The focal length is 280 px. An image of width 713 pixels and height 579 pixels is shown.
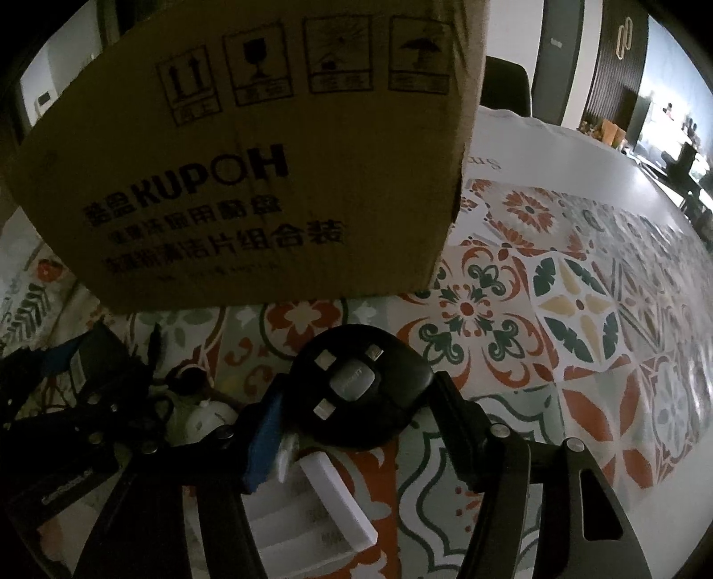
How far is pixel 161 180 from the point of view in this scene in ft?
0.24

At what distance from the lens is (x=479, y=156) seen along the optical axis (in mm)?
248

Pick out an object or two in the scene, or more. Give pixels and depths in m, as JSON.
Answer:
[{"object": "patterned worktop", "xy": [557, 285], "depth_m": 0.155}, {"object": "round black plug adapter", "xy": [360, 382], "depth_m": 0.100}, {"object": "white divided tray", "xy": [312, 512], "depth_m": 0.088}]

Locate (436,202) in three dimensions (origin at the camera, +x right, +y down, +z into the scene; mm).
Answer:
(28, -38, 94)

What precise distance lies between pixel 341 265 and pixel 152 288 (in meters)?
0.11

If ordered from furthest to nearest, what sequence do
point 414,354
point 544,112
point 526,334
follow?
1. point 544,112
2. point 526,334
3. point 414,354

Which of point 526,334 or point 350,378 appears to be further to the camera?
point 526,334

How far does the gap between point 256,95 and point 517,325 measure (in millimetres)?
162

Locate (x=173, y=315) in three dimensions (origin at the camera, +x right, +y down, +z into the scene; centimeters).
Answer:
(-12.4, 0.5, 15.1)

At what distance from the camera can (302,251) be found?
114 mm

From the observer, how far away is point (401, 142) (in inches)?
2.86

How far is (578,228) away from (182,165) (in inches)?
11.40

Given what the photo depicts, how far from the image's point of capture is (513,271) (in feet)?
0.53

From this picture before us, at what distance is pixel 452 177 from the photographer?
0.275 ft

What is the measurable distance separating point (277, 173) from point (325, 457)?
0.351ft

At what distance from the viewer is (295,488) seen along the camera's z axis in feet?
0.31

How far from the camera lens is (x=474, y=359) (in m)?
0.13

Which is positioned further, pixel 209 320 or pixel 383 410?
pixel 209 320
